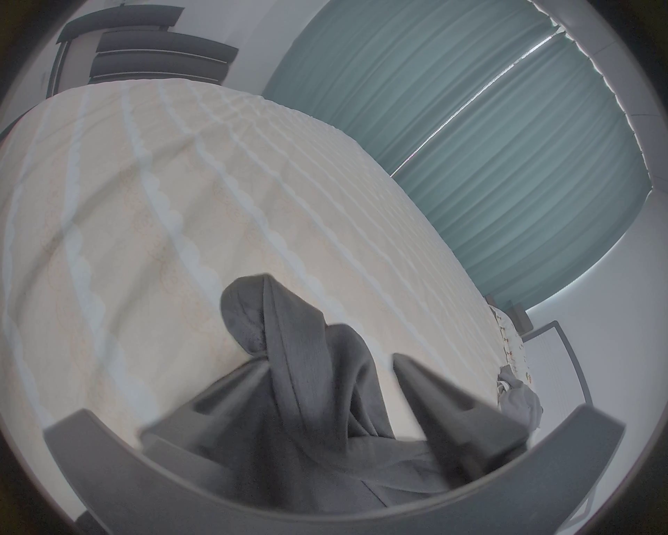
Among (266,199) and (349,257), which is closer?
(266,199)

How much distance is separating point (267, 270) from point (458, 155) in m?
1.517

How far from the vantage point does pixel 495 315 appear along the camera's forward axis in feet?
3.192

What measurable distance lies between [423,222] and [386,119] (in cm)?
95.0

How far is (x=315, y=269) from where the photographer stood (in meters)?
0.180

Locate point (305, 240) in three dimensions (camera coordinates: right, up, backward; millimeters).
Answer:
(-30, 29, -193)

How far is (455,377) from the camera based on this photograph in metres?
0.244

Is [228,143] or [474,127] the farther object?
[474,127]

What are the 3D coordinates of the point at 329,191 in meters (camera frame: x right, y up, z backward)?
(-0.005, 0.134, -0.304)

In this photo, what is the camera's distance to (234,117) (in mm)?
249

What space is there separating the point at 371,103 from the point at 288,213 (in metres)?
1.555

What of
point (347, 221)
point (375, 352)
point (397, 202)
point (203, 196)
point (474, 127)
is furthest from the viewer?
point (474, 127)

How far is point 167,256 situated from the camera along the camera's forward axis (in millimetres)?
96

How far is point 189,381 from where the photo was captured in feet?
0.237

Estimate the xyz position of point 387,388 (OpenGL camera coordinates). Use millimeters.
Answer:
(53, -117, -151)

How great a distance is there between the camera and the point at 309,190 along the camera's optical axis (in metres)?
0.260

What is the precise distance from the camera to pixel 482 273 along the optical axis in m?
1.260

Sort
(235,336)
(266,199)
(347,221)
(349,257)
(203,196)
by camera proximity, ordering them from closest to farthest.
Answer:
(235,336) < (203,196) < (266,199) < (349,257) < (347,221)

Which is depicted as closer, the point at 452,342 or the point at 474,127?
the point at 452,342

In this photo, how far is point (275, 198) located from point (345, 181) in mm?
240

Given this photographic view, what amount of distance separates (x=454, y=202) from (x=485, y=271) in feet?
2.127

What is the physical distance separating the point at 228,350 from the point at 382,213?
42.1 cm

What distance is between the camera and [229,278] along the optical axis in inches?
4.72
